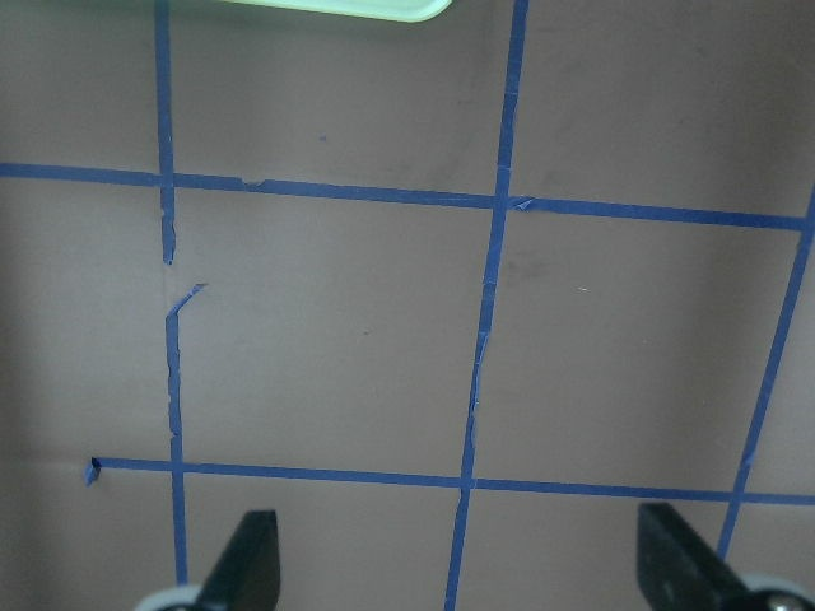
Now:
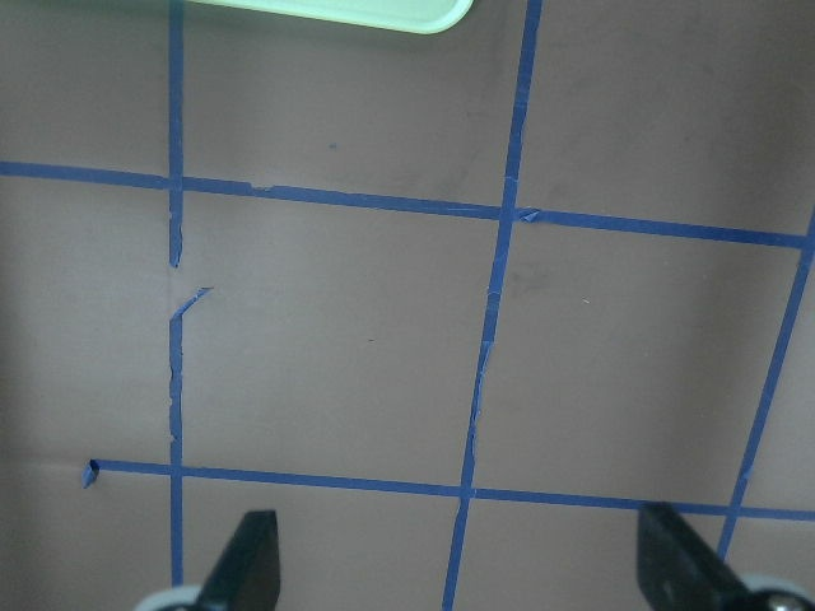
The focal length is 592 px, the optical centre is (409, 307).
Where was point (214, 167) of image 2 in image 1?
[205, 163]
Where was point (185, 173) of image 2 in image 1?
[176, 170]
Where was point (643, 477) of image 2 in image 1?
[645, 465]
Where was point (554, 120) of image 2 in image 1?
[546, 106]
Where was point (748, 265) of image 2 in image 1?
[746, 249]
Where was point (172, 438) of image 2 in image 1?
[172, 435]
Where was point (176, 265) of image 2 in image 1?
[170, 262]
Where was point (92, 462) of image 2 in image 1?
[93, 460]
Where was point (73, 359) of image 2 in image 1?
[71, 358]
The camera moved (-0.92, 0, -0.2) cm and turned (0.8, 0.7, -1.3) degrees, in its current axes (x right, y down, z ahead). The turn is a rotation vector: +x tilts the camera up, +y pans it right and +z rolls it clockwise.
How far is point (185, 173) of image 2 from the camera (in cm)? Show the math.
Match in image 1: (176, 170)
Lens distortion: small
Without the rotation = (176, 170) rotated by (-0.8, -0.7, 1.3) degrees = (171, 173)
Shift in x = 171 − 185 = -14 px
Pixels from centre = 171 − 409 = -238 px
Depth = (focal length × move right − pixels from centre × move ahead) ÷ shift = (592 × (-0.92) − (-238) × (-0.2)) ÷ (-14) = (-544.64 − 47.6) ÷ (-14) = -592.24 ÷ (-14) = 42.3 cm
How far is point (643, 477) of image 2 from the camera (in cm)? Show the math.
Match in image 1: (645, 465)
Lens distortion: small
Without the rotation = (645, 465) rotated by (-0.8, -0.7, 1.3) degrees = (634, 478)
Shift in x = 634 − 643 = -9 px, too small to triangulate
Depth by eye ≈ 50.5 cm
